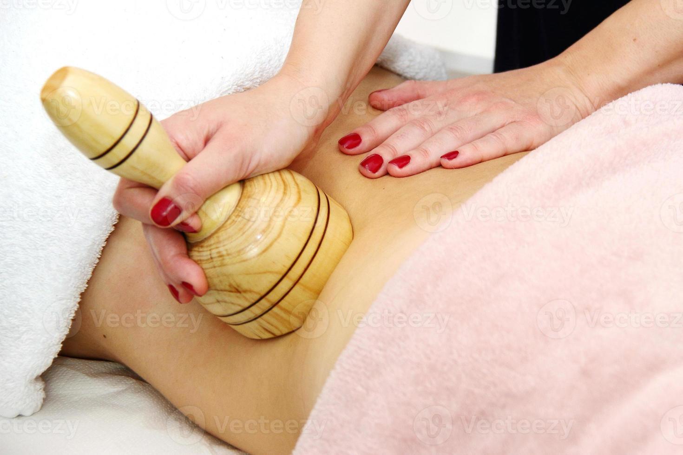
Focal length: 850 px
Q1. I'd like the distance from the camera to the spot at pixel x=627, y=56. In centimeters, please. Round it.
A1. 62 centimeters.

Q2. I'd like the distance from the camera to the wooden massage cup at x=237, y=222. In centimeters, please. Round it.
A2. 48 centimeters.

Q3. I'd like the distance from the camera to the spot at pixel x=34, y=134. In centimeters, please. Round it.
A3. 56 centimeters.

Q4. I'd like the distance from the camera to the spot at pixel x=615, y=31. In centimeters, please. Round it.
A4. 63 centimeters.

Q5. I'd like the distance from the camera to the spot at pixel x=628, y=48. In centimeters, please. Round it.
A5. 62 centimeters.

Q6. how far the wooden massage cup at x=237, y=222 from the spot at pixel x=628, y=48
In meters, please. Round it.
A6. 0.33 meters.

